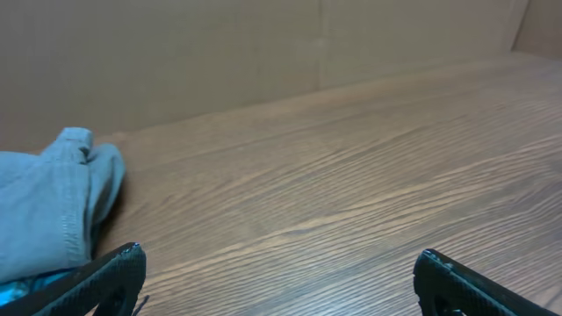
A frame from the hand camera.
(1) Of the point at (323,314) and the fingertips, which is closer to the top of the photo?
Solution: The fingertips are closer to the top edge than the point at (323,314).
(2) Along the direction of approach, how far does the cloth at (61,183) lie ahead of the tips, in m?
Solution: Only counting the approach direction, the cloth at (61,183) is forward of the fingertip plane by 0.169 m.
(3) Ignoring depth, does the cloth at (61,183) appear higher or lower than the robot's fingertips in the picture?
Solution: In the picture, the cloth at (61,183) appears higher than the robot's fingertips.
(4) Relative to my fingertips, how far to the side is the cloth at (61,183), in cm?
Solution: The lateral move that lines the hand up with the cloth at (61,183) is 21.7 cm left.
